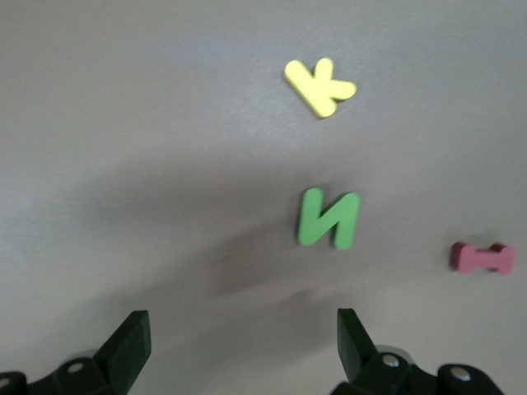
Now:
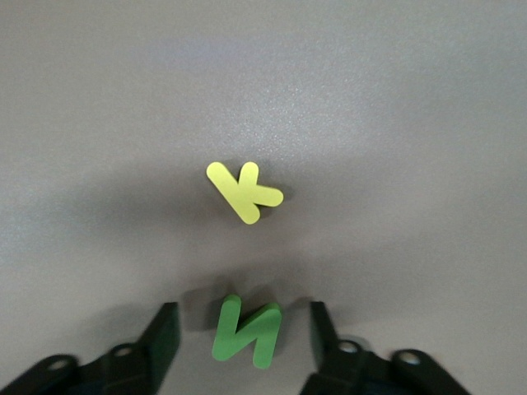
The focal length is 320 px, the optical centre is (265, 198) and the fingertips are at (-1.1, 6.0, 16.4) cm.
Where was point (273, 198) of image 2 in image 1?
[346, 91]
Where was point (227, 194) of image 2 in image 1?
[304, 90]
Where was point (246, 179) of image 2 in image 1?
[321, 75]
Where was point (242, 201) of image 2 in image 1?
[317, 96]
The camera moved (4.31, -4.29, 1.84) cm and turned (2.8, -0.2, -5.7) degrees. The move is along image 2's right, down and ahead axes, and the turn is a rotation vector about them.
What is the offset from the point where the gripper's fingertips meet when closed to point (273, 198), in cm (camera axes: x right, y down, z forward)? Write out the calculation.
Same point in image 1: (346, 91)
Lens distortion: small
Without the rotation = (346, 91) rotated by (-2.8, 0.2, 5.7) degrees = (355, 116)
Parallax in x = 355 - 273 = 82 px
Pixels from centre = 355 - 265 = 90 px
Depth = (focal length · move right - pixels from centre · move ahead) / parallax = (320 · 4.31 - 90 · 1.84) / 82 = (1379.2 - 165.6) / 82 = 1213.6 / 82 = 14.8 cm
Right of the camera = (x - centre x) · depth / focal length = (273 - 265) · 14.8 / 320 = 0.4 cm
Down from the camera = (y - centre y) · depth / focal length = (198 - 198) · 14.8 / 320 = 0.0 cm
From the fingertips = (right, down, depth) - fingertips = (0.4, 0.0, 14.8) - (-1.1, 6.0, 16.4) = (1.5, -6.0, -1.6) cm
If I closed now, would that point be between the fingertips? no
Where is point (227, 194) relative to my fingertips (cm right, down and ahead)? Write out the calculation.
Same point in image 1: (304, 90)
Lens distortion: small
Without the rotation = (304, 90) rotated by (-2.8, 0.2, 5.7) degrees = (314, 111)
Parallax in x = 314 - 227 = 87 px
Pixels from centre = 314 - 265 = 49 px
Depth = (focal length · move right - pixels from centre · move ahead) / parallax = (320 · 4.31 - 49 · 1.84) / 87 = (1379.2 - 90.16) / 87 = 1289.04 / 87 = 14.8 cm
Right of the camera = (x - centre x) · depth / focal length = (227 - 265) · 14.8 / 320 = -1.8 cm
Down from the camera = (y - centre y) · depth / focal length = (194 - 198) · 14.8 / 320 = -0.2 cm
From the fingertips = (right, down, depth) - fingertips = (-1.8, -0.2, 14.8) - (-1.1, 6.0, 16.4) = (-0.7, -6.2, -1.6) cm
If I closed now, would that point be between the fingertips? no
